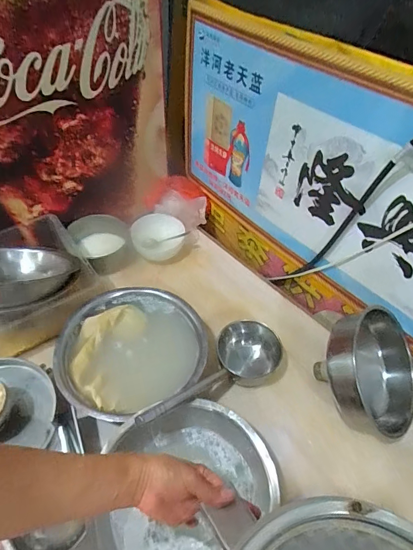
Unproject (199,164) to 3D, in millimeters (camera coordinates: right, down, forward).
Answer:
(-23, -358, 1214)

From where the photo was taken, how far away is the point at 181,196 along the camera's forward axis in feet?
3.81

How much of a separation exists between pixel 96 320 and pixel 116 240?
354 mm

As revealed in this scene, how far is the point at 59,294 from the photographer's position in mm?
806

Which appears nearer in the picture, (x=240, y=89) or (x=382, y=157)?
(x=382, y=157)

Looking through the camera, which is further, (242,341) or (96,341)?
(242,341)

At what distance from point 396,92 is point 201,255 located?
64.3 centimetres

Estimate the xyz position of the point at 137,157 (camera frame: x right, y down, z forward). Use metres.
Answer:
(-0.201, -0.343, 1.094)

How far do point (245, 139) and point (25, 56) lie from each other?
520 mm

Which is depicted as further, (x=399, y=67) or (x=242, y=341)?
(x=242, y=341)

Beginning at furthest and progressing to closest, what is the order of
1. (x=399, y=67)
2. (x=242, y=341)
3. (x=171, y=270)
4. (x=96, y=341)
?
(x=171, y=270)
(x=242, y=341)
(x=96, y=341)
(x=399, y=67)

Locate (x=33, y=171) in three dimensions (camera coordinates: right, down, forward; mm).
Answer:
(-418, -250, 908)

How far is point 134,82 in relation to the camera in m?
0.96

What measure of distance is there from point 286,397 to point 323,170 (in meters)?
0.52

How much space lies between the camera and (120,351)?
834mm

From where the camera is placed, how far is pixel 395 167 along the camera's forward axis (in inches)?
27.54

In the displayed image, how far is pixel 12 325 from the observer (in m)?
0.79

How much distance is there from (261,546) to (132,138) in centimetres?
99.3

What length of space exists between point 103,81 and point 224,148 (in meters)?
0.35

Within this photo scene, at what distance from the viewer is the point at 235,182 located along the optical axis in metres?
1.08

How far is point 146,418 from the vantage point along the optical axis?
640mm

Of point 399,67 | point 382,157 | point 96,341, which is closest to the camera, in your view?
point 399,67

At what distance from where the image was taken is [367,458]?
78.6 cm
